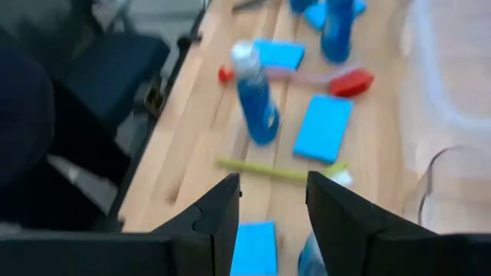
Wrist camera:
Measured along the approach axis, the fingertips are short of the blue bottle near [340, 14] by 32.1 cm.
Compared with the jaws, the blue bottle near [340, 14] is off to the right.
